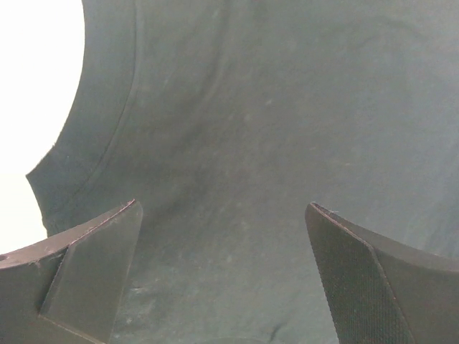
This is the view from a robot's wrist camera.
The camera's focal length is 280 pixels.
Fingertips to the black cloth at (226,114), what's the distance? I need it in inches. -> roughly 3.2 inches
